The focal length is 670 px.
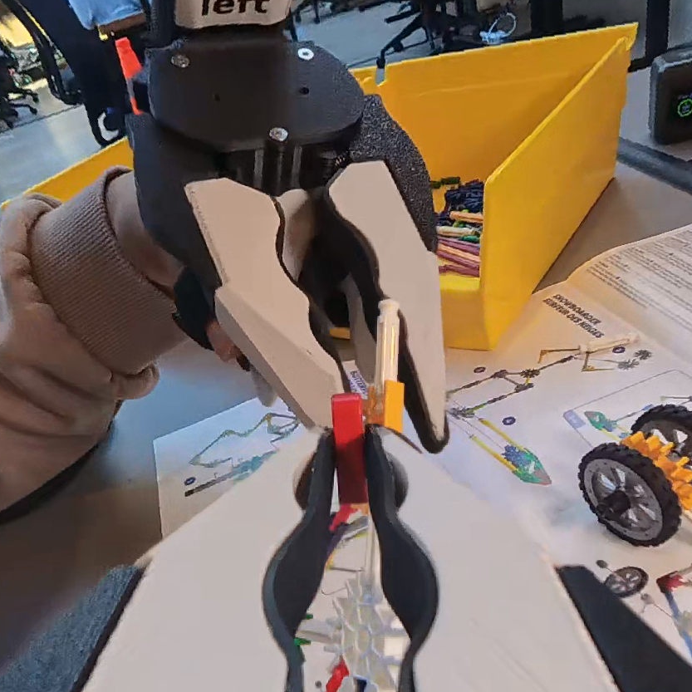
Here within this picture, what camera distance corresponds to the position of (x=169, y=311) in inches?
13.42

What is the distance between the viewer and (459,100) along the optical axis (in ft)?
2.073

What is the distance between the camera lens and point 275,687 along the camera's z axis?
0.229 ft

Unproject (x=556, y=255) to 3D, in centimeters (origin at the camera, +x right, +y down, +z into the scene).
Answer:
(14.5, -5.6, 48.4)

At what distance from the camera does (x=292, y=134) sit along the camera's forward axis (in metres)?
0.238

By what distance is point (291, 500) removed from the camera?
0.105m

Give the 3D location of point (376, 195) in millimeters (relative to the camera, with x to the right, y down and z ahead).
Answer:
(10, -45, 234)

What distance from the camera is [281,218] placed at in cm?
22.2

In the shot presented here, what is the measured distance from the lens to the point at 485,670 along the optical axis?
0.072 m

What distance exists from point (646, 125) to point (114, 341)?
543mm

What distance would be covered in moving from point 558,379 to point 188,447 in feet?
0.725

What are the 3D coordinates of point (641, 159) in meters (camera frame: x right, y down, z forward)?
(0.248, -0.147, 0.606)

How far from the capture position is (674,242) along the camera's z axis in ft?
1.503

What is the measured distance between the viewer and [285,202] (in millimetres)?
249
